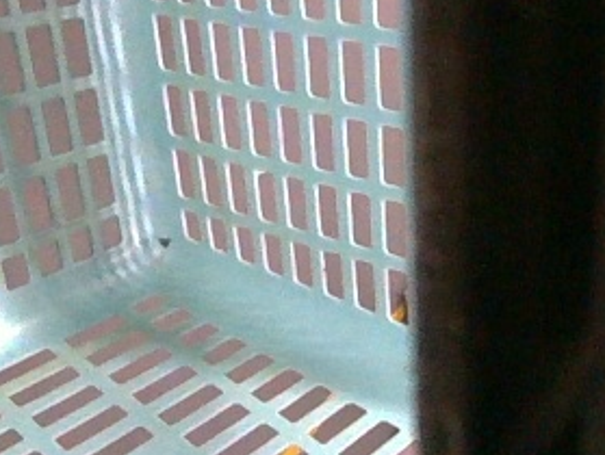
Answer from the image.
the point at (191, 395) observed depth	31.7 centimeters
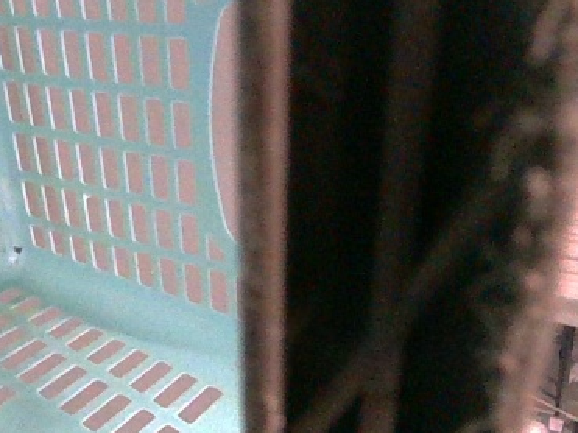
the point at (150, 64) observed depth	27.0 centimeters
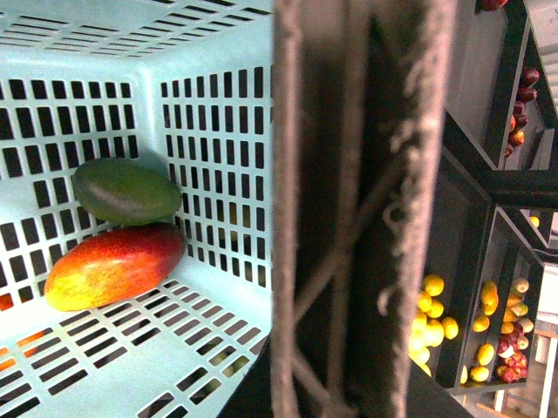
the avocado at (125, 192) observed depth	26.2 centimeters
